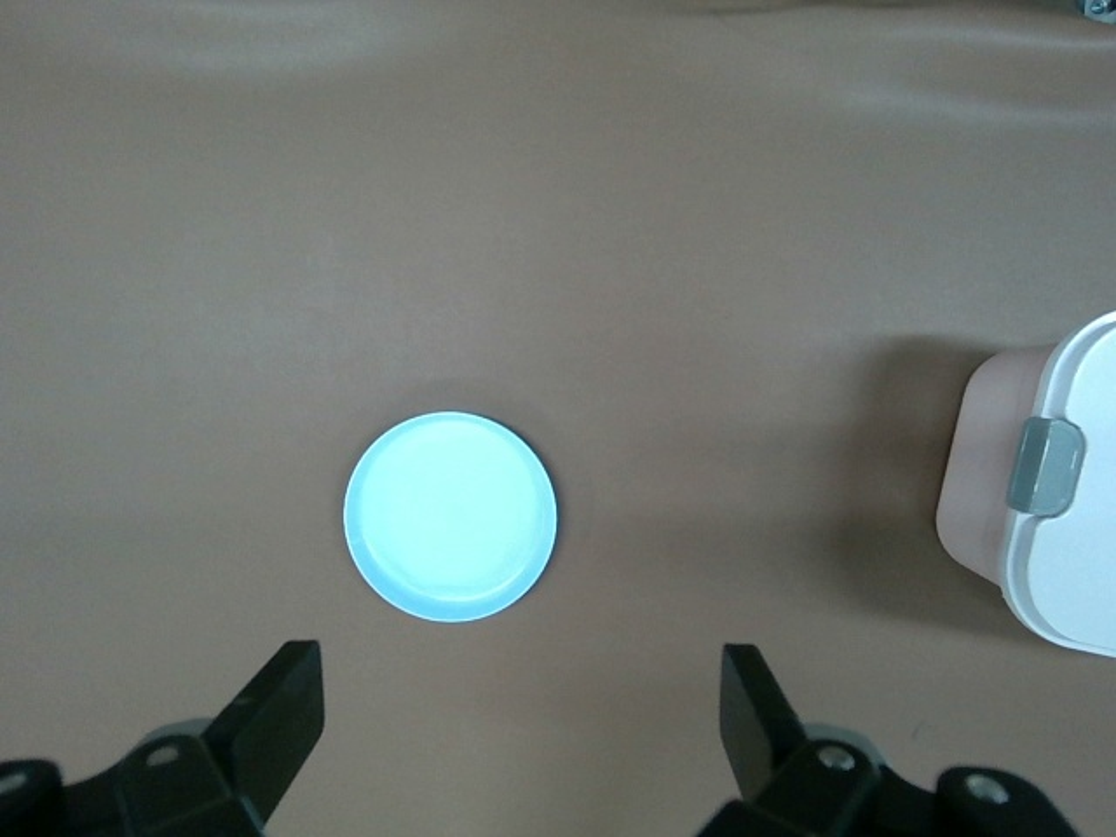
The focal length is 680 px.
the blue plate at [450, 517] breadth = 188 millimetres.
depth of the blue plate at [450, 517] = 605 millimetres.
